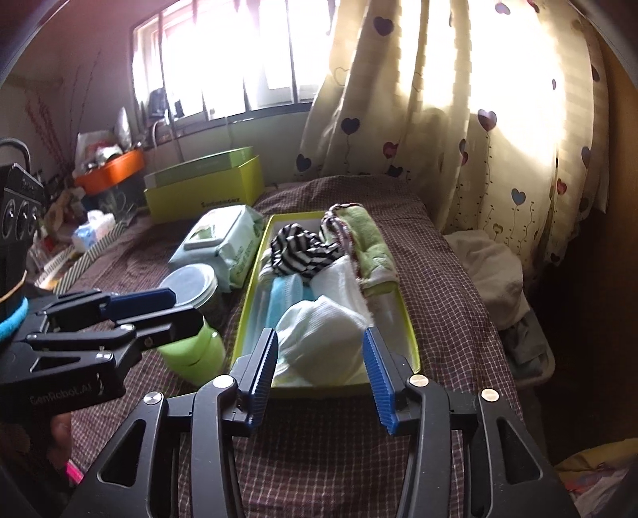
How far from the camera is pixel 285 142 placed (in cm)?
61.1

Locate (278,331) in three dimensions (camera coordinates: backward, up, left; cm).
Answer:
(-18.3, -4.7, 3.1)

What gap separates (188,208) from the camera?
19.47 inches

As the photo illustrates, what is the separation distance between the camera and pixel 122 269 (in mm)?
373

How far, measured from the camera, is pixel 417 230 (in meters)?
0.389

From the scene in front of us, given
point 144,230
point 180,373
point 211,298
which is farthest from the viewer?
point 144,230

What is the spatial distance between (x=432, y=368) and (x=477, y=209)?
66.7cm

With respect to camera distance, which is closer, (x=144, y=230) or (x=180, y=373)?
(x=180, y=373)

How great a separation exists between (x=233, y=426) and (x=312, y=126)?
654mm

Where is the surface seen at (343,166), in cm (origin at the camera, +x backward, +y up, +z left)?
(-60.6, 27.6, -6.5)

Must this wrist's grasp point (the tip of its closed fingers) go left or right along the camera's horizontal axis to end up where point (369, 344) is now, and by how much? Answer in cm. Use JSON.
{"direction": "right", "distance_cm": 2.3}

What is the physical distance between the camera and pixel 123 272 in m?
0.365

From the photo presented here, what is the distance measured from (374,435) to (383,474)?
3.5cm

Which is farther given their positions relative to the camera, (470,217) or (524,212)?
(470,217)

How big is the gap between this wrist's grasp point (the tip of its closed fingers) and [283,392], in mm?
82

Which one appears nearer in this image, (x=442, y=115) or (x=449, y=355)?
(x=449, y=355)

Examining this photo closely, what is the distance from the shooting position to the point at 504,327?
0.458 metres

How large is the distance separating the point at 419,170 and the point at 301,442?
678 millimetres

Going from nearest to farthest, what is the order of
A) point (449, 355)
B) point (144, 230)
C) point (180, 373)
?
point (180, 373), point (449, 355), point (144, 230)

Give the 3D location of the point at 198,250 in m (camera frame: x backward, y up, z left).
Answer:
(-0.283, 0.026, 0.151)

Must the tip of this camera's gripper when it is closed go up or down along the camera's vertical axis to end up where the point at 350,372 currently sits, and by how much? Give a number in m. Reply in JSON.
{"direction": "down", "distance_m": 0.039}

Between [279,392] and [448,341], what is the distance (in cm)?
17.0

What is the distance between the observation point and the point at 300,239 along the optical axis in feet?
0.791

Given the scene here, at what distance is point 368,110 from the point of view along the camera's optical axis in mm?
477

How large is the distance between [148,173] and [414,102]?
0.867m

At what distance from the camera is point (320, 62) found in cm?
47.8

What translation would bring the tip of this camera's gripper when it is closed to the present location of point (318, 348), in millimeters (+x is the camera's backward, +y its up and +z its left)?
(-27, -15, 1)
